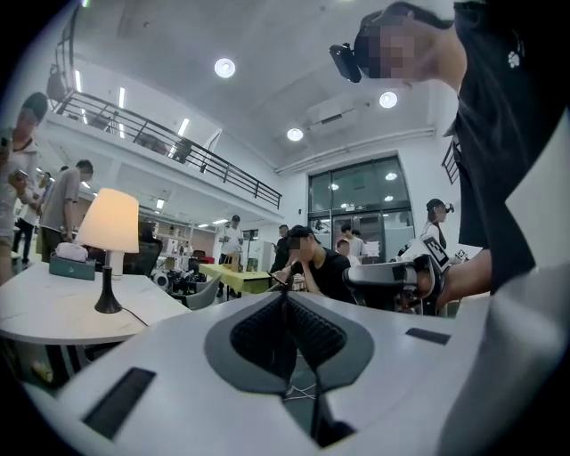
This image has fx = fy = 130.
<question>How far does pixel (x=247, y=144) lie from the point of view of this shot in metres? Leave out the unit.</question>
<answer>4.29</answer>
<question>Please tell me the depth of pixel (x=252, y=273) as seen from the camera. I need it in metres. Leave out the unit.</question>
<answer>1.63</answer>
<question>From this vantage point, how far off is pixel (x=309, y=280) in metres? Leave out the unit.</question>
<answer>0.84</answer>
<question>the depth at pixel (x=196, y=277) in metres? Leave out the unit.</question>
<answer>2.37</answer>
